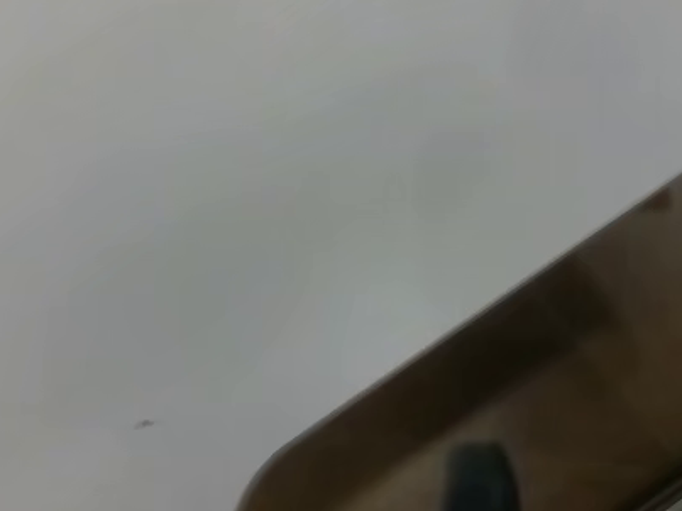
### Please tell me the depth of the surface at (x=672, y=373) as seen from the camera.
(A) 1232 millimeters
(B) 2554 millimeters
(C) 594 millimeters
(A)

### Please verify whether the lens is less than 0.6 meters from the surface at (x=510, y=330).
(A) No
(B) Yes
(A)

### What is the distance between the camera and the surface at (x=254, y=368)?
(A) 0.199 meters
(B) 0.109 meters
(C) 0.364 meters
(C)

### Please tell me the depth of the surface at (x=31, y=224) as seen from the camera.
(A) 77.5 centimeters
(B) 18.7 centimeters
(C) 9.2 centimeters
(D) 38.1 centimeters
(D)

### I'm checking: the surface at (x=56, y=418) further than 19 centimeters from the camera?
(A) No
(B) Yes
(B)

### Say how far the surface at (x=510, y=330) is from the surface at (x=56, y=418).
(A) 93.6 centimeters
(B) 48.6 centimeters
(A)

